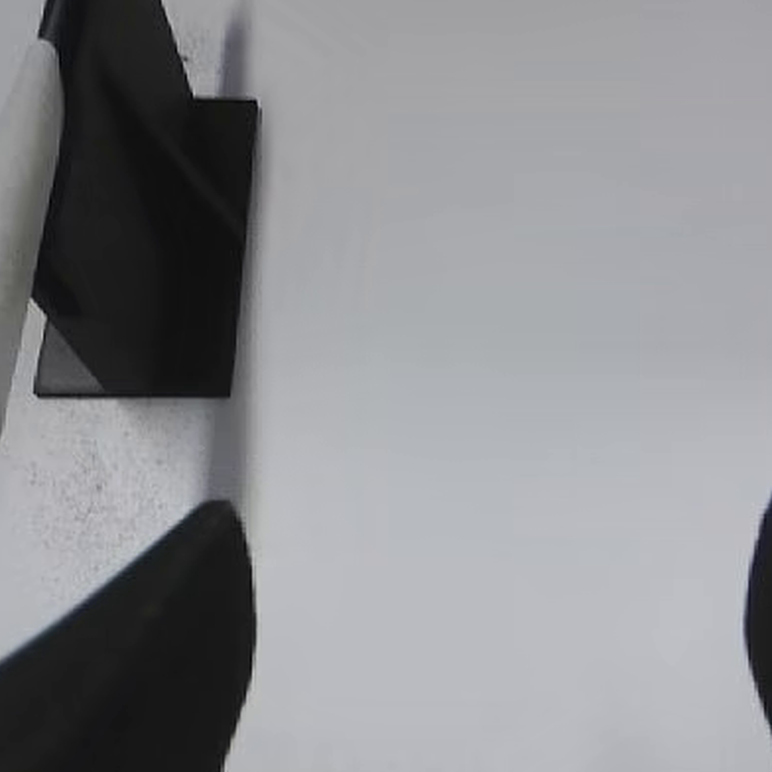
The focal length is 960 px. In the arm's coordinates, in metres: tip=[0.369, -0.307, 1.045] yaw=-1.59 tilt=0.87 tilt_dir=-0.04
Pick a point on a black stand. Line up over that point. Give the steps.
Black stand: at (140, 264)
Going straight down, the gripper lands at: (480, 743)
Gap right in the picture ≈ -0.132 m
Gap up in the picture ≈ 0.171 m
Picture right, in the arm's axes = (cos(yaw), sin(yaw)) = (cos(-1.59), sin(-1.59)) = (-0.019, -1.000)
Picture up, in the arm's axes = (-sin(yaw), cos(yaw)) = (1.000, -0.019)
Move = gap right × picture right + gap up × picture up = -0.132 × (-0.019, -1.000) + 0.171 × (1.000, -0.019) = (0.174, 0.129) m
New position = tip + move = (0.369, -0.307) + (0.174, 0.129) = (0.543, -0.178) m
Length of the move = √(0.174² + 0.129²) = 0.217 m
Already lined up (within 0.02 m)? 0.217 ≥ 0.02, so no
